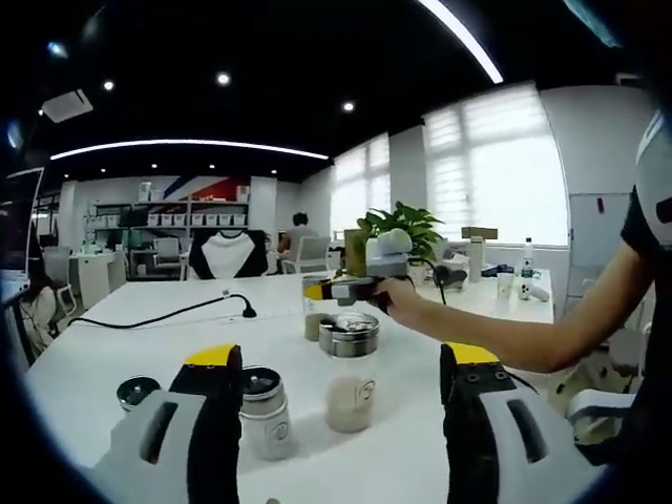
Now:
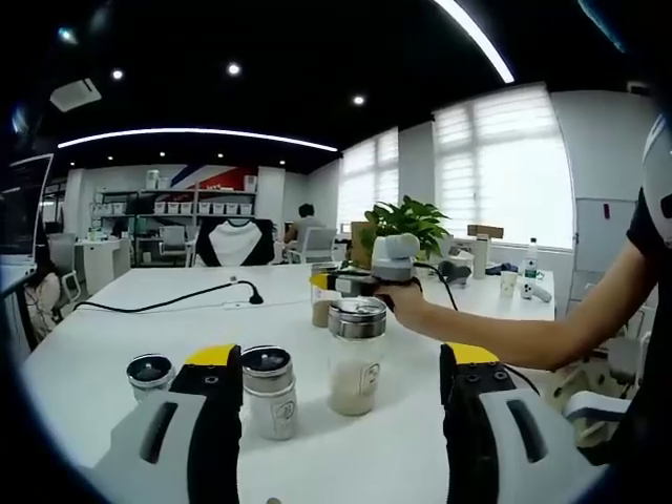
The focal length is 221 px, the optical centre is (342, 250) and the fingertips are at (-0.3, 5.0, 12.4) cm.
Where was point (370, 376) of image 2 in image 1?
[365, 393]
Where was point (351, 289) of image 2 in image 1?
[348, 293]
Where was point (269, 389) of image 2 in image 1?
[260, 411]
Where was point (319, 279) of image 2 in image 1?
[312, 291]
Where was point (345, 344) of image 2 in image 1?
[339, 362]
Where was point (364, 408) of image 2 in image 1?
[361, 425]
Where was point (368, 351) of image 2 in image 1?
[362, 366]
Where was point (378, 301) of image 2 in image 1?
[370, 315]
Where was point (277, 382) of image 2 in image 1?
[268, 404]
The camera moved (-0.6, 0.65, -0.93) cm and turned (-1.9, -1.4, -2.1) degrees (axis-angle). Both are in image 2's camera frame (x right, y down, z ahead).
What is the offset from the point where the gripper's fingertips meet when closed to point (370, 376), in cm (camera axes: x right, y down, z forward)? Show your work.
Match in image 1: (365, 393)
Lens distortion: too large to triangulate
Depth ~ 18.3 cm
Right of the camera ~ 2.6 cm
Down from the camera ~ 11.9 cm
From the fingertips = (right, down, depth) - fingertips = (2.6, 11.9, 18.3) - (-0.3, 5.0, 12.4) = (2.9, 6.9, 5.9) cm
If I closed now, would that point be between the fingertips? no
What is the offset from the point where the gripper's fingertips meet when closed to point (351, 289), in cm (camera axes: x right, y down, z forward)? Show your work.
Match in image 1: (348, 293)
Lens distortion: small
Corrected for the turn = (348, 293) rotated by (1.9, 1.4, 2.1) degrees = (352, 286)
Disparity in y = 286 - 289 = -3 px, too small to triangulate
Depth ~ 35.1 cm
Right of the camera = (x - centre x) * depth / focal length = (351 - 342) * 35.1 / 221 = 1.4 cm
Down from the camera = (y - centre y) * depth / focal length = (289 - 250) * 35.1 / 221 = 6.2 cm
From the fingertips = (right, down, depth) - fingertips = (1.4, 6.2, 35.1) - (-0.3, 5.0, 12.4) = (1.7, 1.2, 22.7) cm
If I closed now, would that point be between the fingertips? no
